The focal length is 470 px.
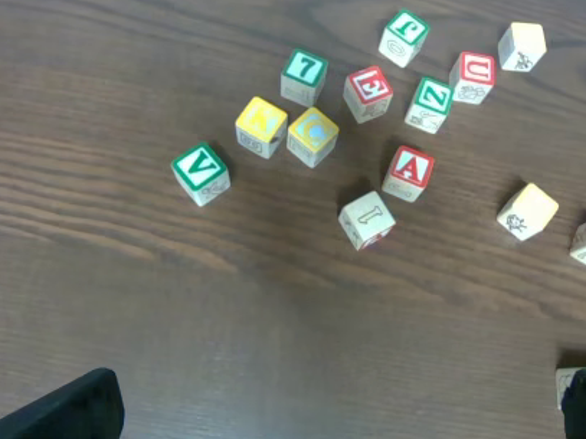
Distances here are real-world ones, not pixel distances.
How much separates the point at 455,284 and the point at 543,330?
0.08 meters

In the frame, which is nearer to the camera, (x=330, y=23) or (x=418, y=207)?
(x=418, y=207)

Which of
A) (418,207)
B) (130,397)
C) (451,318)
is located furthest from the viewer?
(418,207)

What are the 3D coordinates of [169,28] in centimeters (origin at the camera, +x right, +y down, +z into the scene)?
(-10.7, -16.7, 42.4)

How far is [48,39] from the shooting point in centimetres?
41.4

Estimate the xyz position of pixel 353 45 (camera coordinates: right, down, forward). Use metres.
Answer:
(0.056, -0.159, 0.428)

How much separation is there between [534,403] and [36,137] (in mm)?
434

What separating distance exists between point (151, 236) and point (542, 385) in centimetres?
31.7

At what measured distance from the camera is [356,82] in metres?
0.38

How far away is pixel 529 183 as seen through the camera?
15.38 inches

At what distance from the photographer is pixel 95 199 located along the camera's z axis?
0.37 meters

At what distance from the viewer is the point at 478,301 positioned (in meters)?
0.36

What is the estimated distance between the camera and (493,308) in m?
0.35

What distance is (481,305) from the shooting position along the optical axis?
354mm

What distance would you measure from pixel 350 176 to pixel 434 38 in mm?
168

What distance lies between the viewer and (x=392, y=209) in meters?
0.38

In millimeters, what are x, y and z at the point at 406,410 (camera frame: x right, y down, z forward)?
(82, 139, 328)

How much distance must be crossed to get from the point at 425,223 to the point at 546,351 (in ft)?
0.45

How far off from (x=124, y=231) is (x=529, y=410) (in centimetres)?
33.2

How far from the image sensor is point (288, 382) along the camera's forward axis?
33.2 centimetres

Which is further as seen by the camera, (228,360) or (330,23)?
(330,23)

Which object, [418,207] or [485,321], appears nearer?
[485,321]

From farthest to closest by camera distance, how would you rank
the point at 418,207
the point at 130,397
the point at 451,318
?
the point at 418,207, the point at 451,318, the point at 130,397
